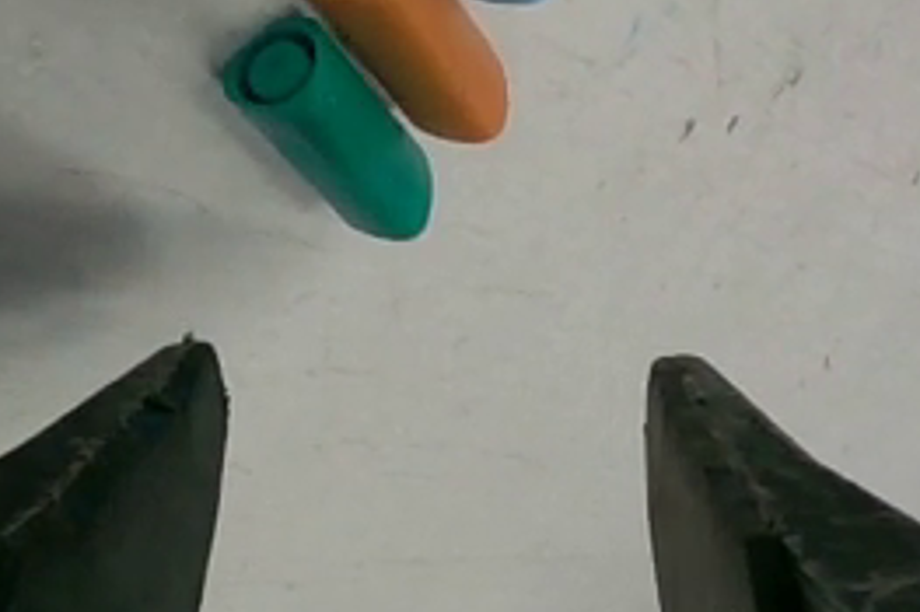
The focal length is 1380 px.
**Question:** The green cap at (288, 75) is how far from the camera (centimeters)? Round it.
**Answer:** 14 cm

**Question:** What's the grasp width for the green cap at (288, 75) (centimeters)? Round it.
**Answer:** 1 cm

